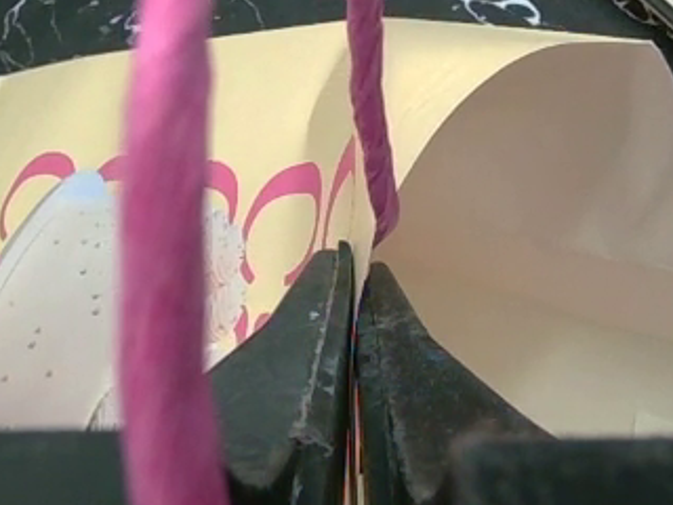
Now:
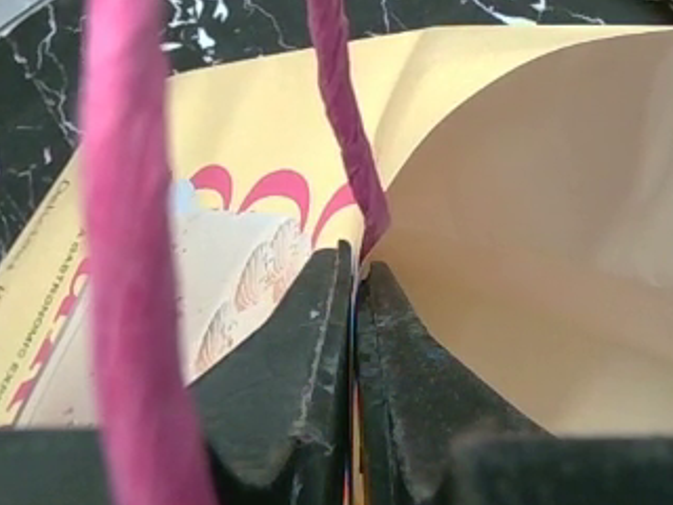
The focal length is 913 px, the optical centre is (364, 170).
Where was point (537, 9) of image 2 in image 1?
[531, 22]
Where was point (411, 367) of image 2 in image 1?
on the gripper
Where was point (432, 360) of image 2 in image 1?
on the gripper
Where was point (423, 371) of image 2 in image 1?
on the gripper
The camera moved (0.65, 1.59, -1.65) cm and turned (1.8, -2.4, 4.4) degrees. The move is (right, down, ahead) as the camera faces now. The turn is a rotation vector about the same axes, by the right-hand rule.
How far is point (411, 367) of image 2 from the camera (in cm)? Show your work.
Same point in image 1: it moves with the camera, so can't triangulate
Depth by eye ≈ 9.7 cm
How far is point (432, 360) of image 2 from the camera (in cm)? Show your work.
Same point in image 1: it moves with the camera, so can't triangulate
Depth by eye ≈ 9.9 cm
